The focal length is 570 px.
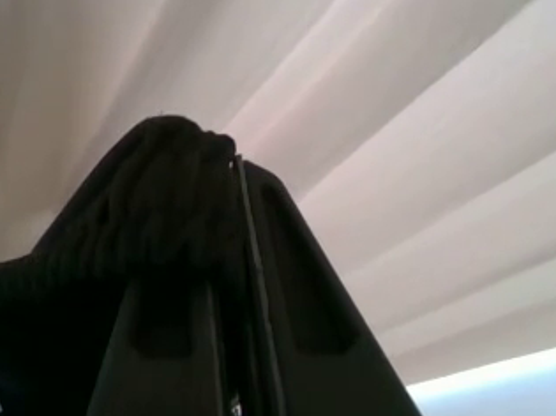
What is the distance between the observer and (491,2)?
55.1 cm

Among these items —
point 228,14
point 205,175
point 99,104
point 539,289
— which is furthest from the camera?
point 539,289

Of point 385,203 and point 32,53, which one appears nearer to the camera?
point 32,53

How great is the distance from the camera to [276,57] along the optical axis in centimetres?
61.1

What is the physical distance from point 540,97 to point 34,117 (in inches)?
23.41

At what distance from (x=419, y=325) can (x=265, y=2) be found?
0.83m

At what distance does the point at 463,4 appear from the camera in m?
0.56

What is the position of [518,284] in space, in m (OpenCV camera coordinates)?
(0.388, 0.127, 1.028)

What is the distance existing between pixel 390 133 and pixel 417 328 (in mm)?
624

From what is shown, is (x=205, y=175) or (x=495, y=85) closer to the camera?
(x=205, y=175)

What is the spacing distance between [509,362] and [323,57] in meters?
0.86

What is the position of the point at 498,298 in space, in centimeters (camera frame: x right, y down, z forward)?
(37.6, 15.8, 108.0)

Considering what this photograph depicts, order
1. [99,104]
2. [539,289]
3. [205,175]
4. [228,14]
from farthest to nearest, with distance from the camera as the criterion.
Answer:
[539,289] > [99,104] > [228,14] > [205,175]

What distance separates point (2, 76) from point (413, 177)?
537 millimetres

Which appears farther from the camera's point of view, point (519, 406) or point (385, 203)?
point (519, 406)

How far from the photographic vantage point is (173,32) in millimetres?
643

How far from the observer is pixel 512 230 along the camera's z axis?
88.8 cm

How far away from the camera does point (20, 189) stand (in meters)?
0.89

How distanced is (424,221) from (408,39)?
35.1 cm

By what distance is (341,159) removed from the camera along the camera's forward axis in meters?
0.77

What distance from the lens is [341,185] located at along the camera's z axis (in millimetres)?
828

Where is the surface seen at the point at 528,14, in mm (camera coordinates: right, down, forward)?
(222, -175, 561)

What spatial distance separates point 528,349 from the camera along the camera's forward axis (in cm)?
118.4
